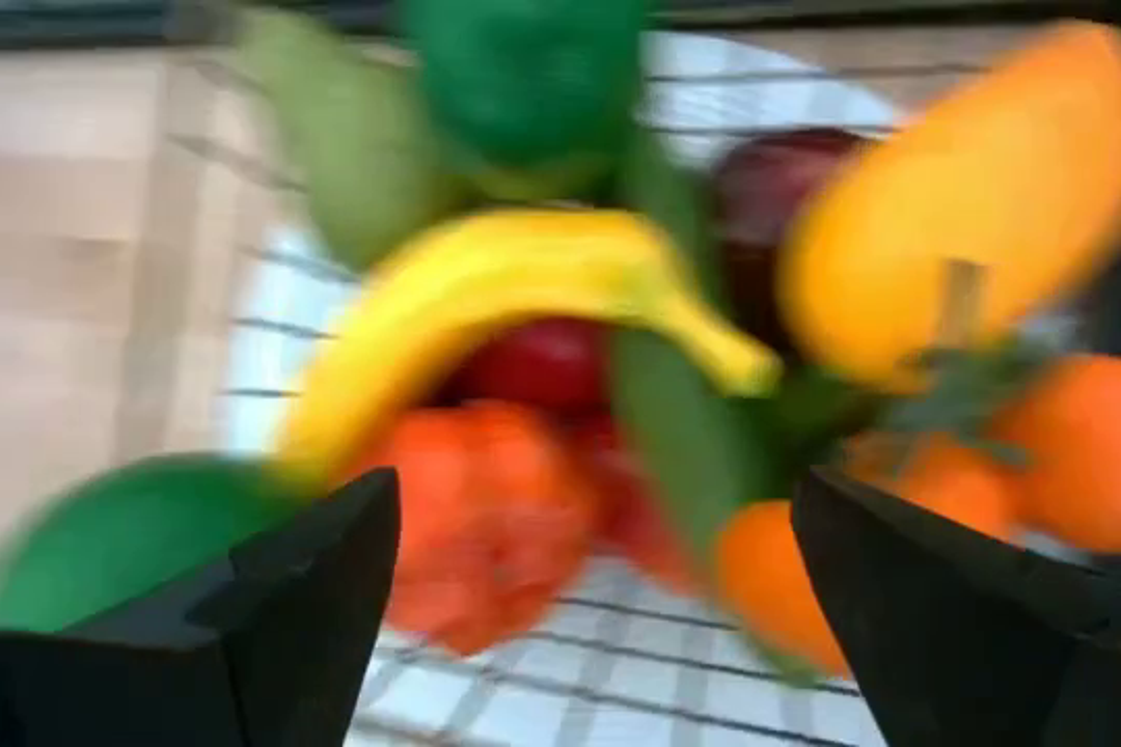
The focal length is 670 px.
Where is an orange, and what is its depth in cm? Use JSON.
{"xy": [1097, 422], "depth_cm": 14.1}
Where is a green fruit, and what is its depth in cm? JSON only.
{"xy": [165, 511], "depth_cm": 15.5}
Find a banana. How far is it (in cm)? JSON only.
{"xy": [507, 266], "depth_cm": 17.8}
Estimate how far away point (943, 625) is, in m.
0.073
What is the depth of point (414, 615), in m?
0.184
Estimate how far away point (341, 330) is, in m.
0.202
